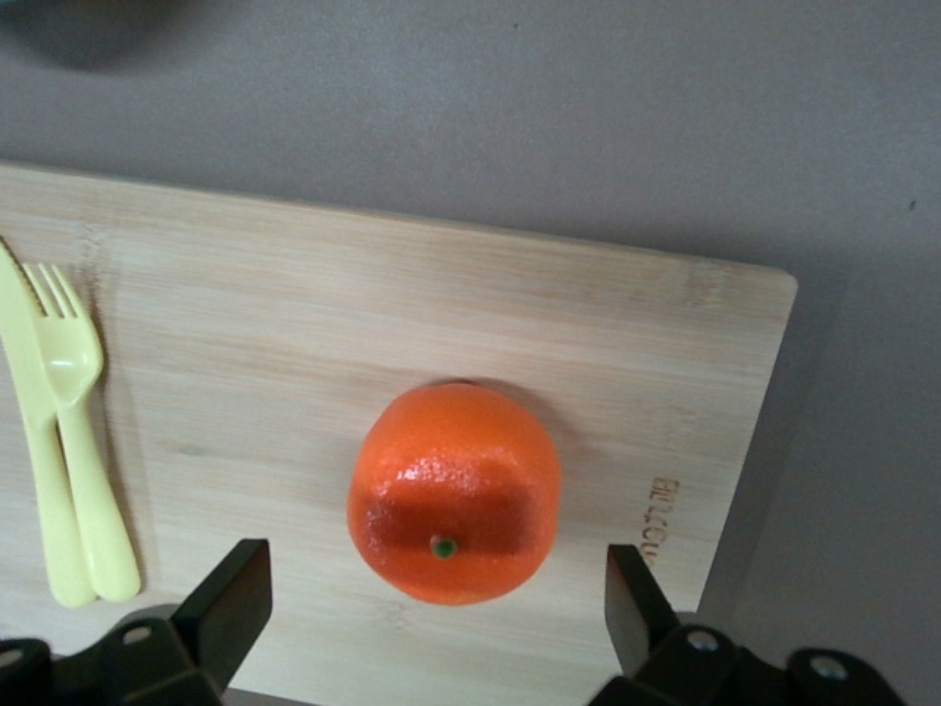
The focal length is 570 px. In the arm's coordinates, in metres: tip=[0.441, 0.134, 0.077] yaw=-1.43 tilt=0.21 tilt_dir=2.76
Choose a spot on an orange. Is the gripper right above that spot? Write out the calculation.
Orange: pixel (452, 503)
Spot straight below the gripper: (447, 545)
Offset right in the picture ≈ 0.001 m
Offset up in the picture ≈ 0.013 m
Picture right, in the arm's axes = (cos(yaw), sin(yaw)) = (cos(-1.43), sin(-1.43)) = (0.140, -0.990)
Picture up, in the arm's axes = (-sin(yaw), cos(yaw)) = (0.990, 0.140)
Move = offset right × picture right + offset up × picture up = 0.001 × (0.140, -0.990) + 0.013 × (0.990, 0.140) = (0.013, 0.001) m
Goal = tip + move = (0.441, 0.134) + (0.013, 0.001) = (0.454, 0.135) m
Distance to move = √(0.013² + 0.001²) = 0.013 m
Lined up (within 0.02 m)? 0.013 < 0.02, so yes
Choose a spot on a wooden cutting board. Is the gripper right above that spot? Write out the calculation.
Wooden cutting board: pixel (266, 324)
Spot straight below the gripper: (447, 545)
Offset right in the picture ≈ -0.077 m
Offset up in the picture ≈ 0.059 m
Picture right, in the arm's axes = (cos(yaw), sin(yaw)) = (cos(-1.43), sin(-1.43)) = (0.140, -0.990)
Picture up, in the arm's axes = (-sin(yaw), cos(yaw)) = (0.990, 0.140)
Move = offset right × picture right + offset up × picture up = -0.077 × (0.140, -0.990) + 0.059 × (0.990, 0.140) = (0.048, 0.084) m
Goal = tip + move = (0.441, 0.134) + (0.048, 0.084) = (0.489, 0.218) m
Distance to move = √(0.048² + 0.084²) = 0.097 m
Lined up (within 0.02 m)? 0.097 ≥ 0.02, so no
